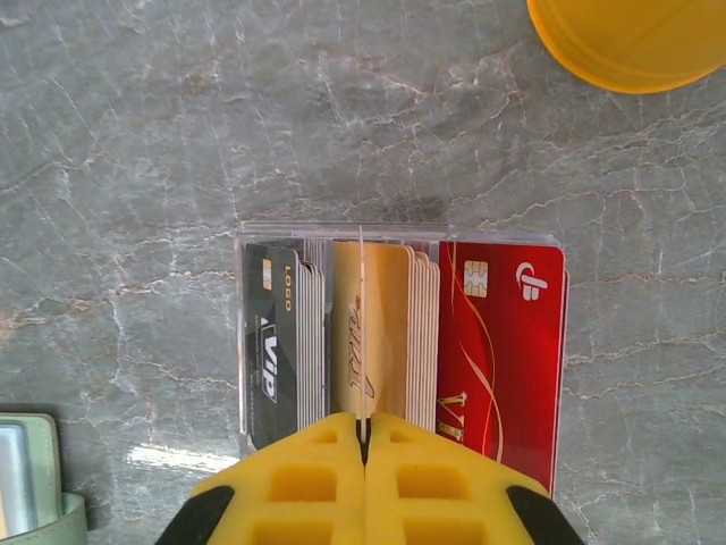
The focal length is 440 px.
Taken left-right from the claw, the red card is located 0.04 m to the right.
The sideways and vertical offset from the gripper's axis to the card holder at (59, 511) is 0.15 m to the left and 0.13 m down.
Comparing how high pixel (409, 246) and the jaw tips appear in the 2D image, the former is higher.
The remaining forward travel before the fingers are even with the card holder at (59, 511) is 0.07 m.
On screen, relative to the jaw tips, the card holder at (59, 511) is lower.
